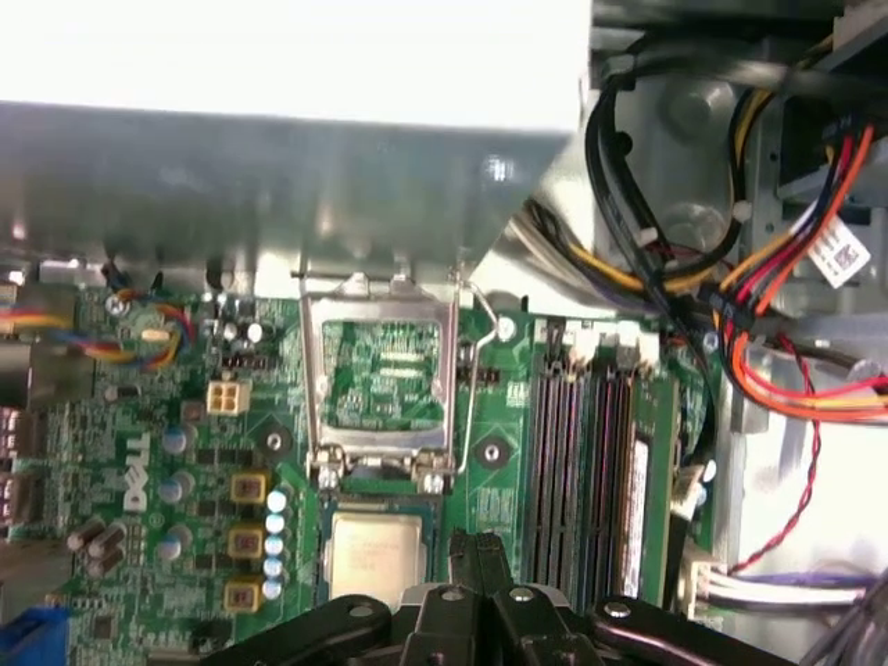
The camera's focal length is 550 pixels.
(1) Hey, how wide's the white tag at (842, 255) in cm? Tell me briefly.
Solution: That'd be about 1.4 cm.
